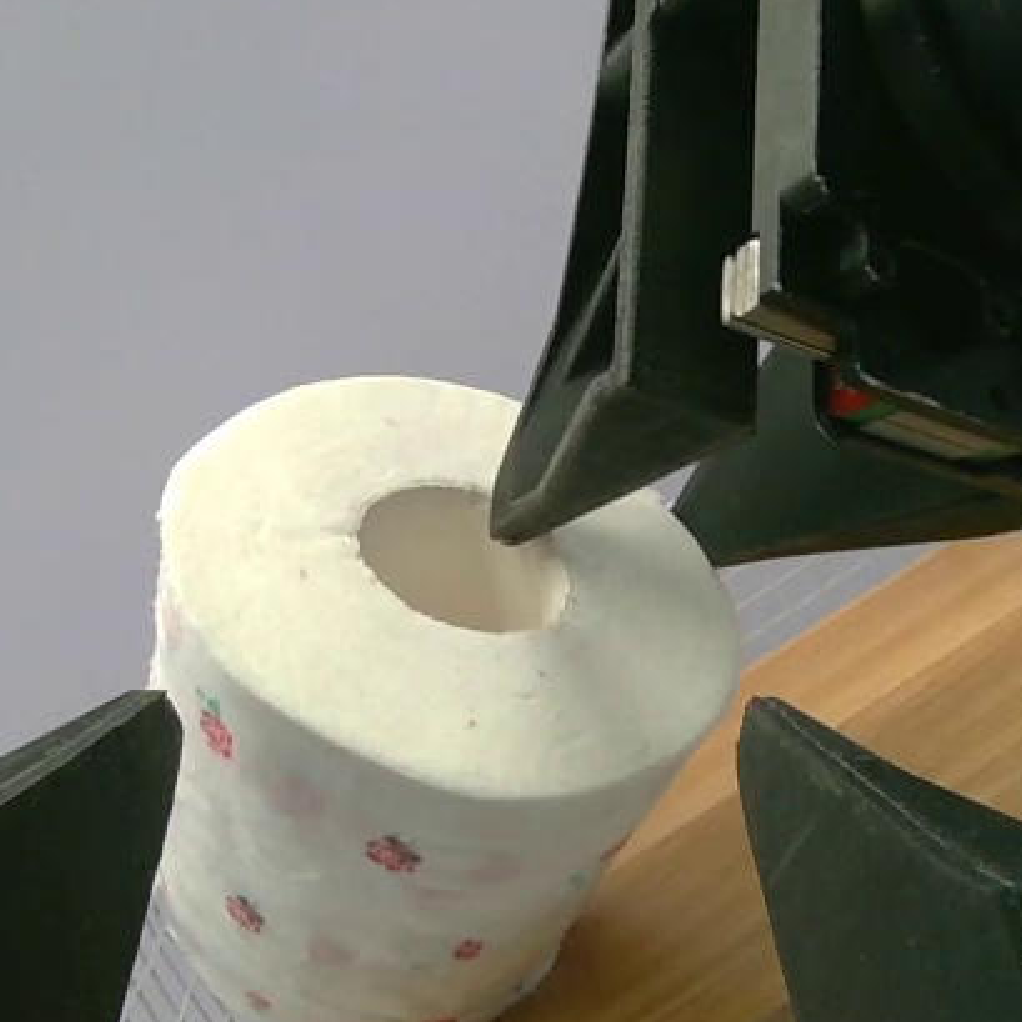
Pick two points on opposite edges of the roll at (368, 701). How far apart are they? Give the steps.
Real size ≈ 9.5 cm
Opposite edges: (162, 561), (609, 864)
Apparent size = √((609 - 162)² + (864 - 561)²) = 540 px
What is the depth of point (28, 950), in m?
0.10
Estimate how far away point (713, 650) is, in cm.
17.7
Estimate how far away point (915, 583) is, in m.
0.36
